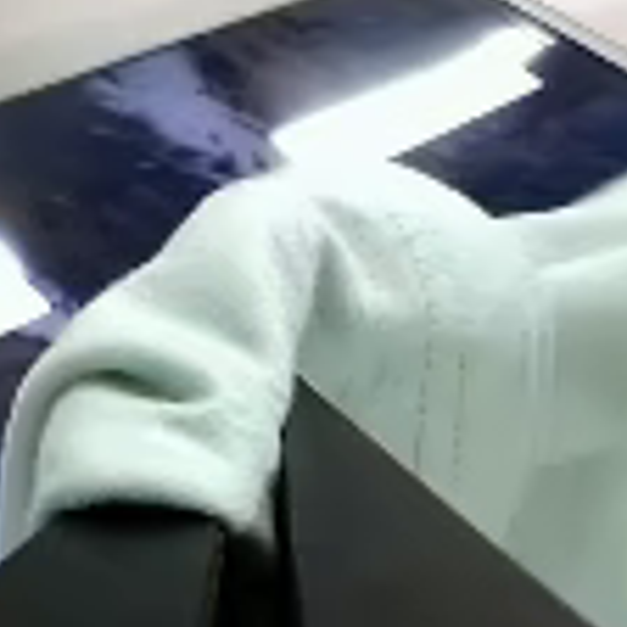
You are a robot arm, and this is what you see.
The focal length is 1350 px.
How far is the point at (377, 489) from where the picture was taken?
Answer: 0.138 meters
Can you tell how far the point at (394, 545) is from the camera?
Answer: 0.127 meters
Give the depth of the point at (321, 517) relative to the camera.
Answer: 0.136 meters
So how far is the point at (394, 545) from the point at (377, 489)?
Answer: 0.011 meters
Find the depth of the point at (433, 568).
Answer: 0.123 meters
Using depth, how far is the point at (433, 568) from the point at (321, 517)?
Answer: 0.017 meters
